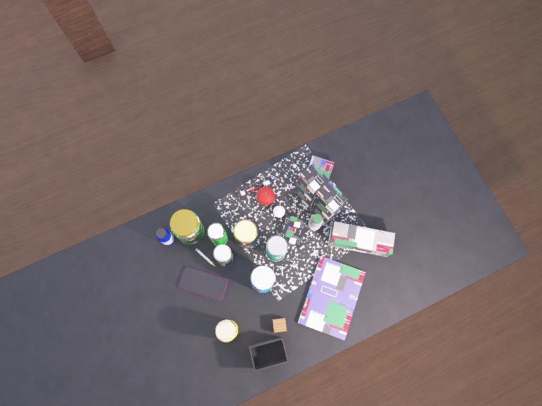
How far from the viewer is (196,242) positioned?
4.641 ft

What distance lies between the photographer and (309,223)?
140.1 cm

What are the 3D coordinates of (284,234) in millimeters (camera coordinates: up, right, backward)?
(-102, 43, -1413)

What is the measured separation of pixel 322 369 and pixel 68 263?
135.4cm

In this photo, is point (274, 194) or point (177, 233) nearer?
point (177, 233)

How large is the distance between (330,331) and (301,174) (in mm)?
500

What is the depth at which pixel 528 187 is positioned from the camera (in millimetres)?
2452

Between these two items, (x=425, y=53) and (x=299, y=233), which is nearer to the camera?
(x=299, y=233)

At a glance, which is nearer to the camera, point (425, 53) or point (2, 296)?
point (2, 296)

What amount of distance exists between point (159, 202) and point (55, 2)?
1.099 metres

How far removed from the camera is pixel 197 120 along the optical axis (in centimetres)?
250.5

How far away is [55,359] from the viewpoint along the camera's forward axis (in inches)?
52.30

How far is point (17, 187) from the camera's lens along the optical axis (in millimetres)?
2378

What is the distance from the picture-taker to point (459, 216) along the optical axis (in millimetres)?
1476

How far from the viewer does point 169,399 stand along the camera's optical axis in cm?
130.8

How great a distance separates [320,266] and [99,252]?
0.718m

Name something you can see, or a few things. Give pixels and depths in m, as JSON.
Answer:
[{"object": "can", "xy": [245, 233], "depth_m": 1.330}, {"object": "marker", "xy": [255, 187], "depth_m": 1.468}, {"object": "block", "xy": [279, 325], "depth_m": 1.333}, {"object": "jar", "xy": [187, 227], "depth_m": 1.294}]

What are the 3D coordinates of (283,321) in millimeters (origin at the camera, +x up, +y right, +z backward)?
(-365, 38, -1336)
